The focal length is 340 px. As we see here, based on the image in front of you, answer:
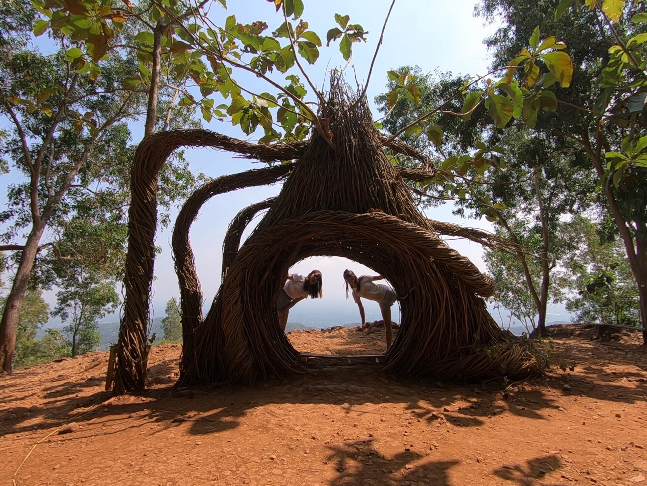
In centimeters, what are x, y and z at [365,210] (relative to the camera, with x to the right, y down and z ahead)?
(38, -29, 306)

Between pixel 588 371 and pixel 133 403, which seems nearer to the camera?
pixel 133 403

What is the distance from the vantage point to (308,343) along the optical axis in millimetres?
5633

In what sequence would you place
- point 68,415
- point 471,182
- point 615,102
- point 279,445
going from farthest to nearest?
point 615,102 → point 471,182 → point 68,415 → point 279,445

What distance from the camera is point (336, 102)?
332 centimetres

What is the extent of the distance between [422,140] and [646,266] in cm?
544

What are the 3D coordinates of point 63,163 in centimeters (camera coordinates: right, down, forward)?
(-591, -181, 779)

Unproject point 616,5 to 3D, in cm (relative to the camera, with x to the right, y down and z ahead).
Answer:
(205, -166, 240)

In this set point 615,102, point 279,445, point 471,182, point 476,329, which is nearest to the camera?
point 279,445

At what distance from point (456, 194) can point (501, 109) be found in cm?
169

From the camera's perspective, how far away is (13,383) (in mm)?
3949

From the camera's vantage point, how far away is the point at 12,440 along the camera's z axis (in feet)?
7.04

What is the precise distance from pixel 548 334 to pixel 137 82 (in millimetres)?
9085

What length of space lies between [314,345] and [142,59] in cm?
434

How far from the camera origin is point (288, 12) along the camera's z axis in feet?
7.27

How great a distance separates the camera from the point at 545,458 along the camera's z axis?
1.71 metres

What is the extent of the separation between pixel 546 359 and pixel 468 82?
2.63 meters

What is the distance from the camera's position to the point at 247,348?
120 inches

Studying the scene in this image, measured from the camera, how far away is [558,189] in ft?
29.7

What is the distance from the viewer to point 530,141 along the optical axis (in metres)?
7.73

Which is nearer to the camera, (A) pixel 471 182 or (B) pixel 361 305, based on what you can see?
(A) pixel 471 182

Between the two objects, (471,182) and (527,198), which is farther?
(527,198)

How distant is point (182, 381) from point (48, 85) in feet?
21.7
